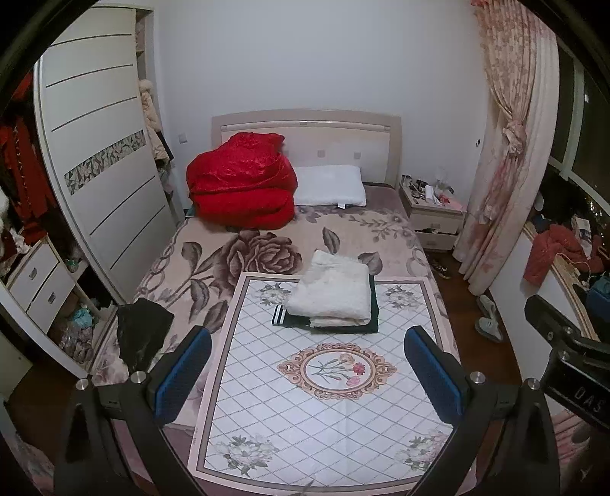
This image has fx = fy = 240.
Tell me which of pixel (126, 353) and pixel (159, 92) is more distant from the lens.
Pixel (159, 92).
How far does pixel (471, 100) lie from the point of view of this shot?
125 cm.
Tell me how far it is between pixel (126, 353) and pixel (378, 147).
205 cm.
